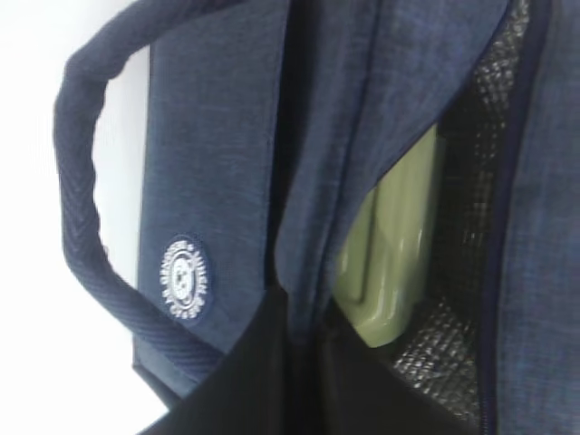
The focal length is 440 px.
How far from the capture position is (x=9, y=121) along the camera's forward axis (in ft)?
0.741

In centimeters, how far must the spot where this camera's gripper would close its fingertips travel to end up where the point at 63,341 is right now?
19.0

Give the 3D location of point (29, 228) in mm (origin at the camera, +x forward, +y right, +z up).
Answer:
(236, -137, -14)

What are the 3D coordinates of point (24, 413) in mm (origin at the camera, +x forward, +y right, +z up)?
(246, -146, -116)

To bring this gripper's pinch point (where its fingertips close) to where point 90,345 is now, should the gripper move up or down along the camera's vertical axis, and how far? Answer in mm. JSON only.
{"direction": "down", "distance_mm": 47}

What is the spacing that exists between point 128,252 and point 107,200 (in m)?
0.033

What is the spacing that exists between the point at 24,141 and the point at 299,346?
20.2 cm

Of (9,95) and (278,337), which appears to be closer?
(278,337)

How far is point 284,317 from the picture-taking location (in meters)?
0.099

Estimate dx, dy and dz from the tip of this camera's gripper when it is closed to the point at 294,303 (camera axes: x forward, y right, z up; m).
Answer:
(-0.014, -0.002, 0.012)

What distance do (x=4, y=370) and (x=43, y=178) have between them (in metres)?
0.105

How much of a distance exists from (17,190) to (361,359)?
216 mm

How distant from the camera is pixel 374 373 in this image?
0.078m

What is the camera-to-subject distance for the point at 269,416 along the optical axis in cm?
6.5

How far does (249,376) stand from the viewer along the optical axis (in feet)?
0.251

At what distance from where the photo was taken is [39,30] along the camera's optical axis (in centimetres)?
22.7

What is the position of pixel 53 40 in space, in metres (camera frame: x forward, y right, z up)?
(0.231, -0.122, 0.083)

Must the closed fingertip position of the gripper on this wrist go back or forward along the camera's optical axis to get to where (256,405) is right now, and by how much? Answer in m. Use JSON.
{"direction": "back", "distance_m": 0.052}

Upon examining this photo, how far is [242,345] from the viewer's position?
87mm

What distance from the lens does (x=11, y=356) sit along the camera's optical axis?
24.0 cm

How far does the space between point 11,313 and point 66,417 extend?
2.78 inches

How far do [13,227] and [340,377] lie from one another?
0.717ft

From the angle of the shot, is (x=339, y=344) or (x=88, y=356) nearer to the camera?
(x=339, y=344)

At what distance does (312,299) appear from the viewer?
0.347ft

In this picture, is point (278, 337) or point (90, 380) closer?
point (278, 337)
